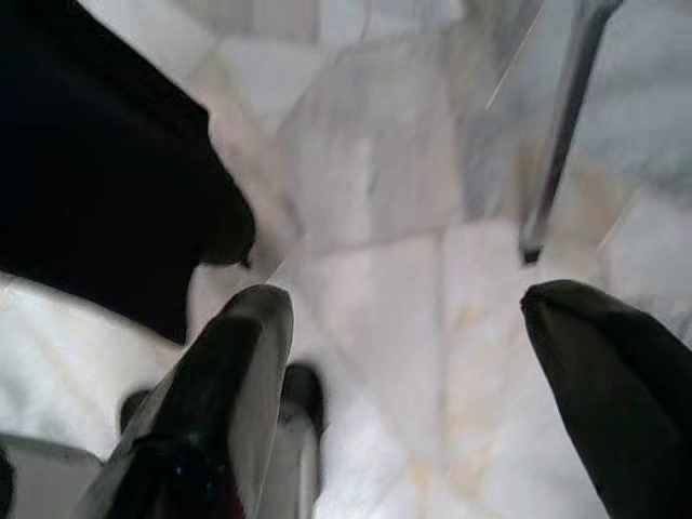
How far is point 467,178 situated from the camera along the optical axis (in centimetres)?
65.6

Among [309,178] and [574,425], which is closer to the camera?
[574,425]

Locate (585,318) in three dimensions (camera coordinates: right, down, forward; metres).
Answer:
(0.042, 0.011, 0.077)

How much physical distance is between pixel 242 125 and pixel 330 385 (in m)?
0.418

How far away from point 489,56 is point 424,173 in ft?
0.699

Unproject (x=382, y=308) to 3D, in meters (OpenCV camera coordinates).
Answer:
(0.050, 0.079, 0.639)

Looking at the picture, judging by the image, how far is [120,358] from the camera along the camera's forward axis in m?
0.642

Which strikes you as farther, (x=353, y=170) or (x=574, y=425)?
(x=353, y=170)

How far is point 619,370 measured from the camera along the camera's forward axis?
6.8cm

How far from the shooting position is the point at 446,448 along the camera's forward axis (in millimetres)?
613

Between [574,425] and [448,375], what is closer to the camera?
[574,425]

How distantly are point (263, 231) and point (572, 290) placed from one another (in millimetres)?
597

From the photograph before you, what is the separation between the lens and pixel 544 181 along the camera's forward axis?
511mm

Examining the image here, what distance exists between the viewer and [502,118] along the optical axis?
2.177ft

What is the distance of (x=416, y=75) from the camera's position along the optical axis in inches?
26.70

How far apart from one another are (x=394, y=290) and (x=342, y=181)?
0.183 meters

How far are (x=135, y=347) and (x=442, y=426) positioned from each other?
18.17 inches

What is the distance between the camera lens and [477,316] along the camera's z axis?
2.074 ft

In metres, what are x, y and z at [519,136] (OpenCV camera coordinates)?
(0.260, -0.179, 0.658)

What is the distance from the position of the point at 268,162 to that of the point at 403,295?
289mm

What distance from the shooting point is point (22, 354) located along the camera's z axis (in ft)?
2.135
